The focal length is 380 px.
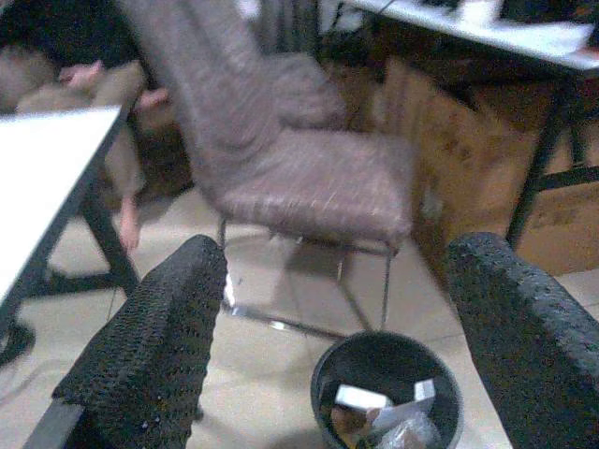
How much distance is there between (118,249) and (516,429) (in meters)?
0.54

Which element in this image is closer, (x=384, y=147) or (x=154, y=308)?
(x=154, y=308)

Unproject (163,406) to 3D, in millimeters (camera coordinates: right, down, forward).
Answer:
(-24, 32, 67)

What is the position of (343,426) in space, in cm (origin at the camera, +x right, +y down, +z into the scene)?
(8.6, 41.4, 77.9)

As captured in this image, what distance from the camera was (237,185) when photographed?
2.837ft

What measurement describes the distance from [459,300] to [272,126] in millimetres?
993

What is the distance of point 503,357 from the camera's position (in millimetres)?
76

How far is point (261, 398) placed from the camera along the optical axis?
906mm

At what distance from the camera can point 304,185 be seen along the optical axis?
2.780 ft

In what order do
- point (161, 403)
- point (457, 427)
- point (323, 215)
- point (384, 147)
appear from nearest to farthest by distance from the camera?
1. point (161, 403)
2. point (457, 427)
3. point (323, 215)
4. point (384, 147)

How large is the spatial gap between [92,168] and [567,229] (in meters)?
1.13

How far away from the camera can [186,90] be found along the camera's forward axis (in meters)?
0.73

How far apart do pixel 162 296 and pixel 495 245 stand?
0.231 ft

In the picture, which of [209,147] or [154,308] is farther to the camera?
[209,147]

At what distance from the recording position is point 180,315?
0.07 meters

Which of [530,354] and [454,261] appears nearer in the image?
[530,354]

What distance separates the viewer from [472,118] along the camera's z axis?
0.90m

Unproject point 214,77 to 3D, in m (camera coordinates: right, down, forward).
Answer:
(-0.190, -0.320, 0.833)

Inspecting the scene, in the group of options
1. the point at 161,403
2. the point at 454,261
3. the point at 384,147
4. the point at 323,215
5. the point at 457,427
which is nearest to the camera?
the point at 161,403

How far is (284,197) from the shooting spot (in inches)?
32.03

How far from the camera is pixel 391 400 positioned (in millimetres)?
783

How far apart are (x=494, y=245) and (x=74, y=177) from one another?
0.41 meters

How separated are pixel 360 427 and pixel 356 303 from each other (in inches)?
15.51
